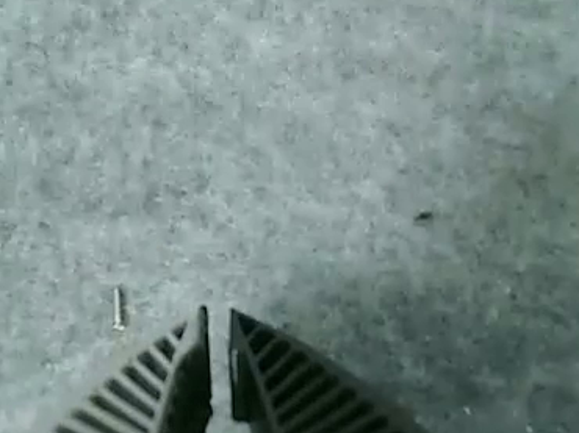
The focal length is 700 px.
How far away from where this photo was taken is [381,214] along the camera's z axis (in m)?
0.162

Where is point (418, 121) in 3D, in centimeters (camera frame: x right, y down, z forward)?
(3.1, -2.3, 16.8)

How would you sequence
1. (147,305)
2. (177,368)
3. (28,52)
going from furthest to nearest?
(28,52) → (147,305) → (177,368)

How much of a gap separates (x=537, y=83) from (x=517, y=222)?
3.5cm

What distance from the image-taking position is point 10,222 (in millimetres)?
169

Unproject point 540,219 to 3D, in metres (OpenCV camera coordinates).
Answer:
(0.056, 0.001, 0.158)

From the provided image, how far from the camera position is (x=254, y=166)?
16.8 centimetres

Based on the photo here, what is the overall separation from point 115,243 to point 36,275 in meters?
0.019

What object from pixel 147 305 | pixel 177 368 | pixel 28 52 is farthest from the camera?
pixel 28 52

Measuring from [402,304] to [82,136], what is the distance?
0.087 meters

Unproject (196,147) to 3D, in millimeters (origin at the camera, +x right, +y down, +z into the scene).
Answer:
(-23, -17, 170)

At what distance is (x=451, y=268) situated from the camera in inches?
6.17

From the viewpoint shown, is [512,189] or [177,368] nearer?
[177,368]

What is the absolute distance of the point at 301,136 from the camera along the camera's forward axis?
0.554 feet

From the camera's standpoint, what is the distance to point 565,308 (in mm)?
153

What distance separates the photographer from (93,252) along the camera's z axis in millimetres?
165

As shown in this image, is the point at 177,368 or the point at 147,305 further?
the point at 147,305

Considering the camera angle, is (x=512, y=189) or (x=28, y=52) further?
(x=28, y=52)

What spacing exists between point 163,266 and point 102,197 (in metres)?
0.023

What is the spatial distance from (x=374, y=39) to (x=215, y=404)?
94 millimetres

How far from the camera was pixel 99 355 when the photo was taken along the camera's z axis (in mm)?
158

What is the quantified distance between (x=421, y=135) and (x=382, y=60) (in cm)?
2.2

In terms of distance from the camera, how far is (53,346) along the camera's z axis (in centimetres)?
15.9
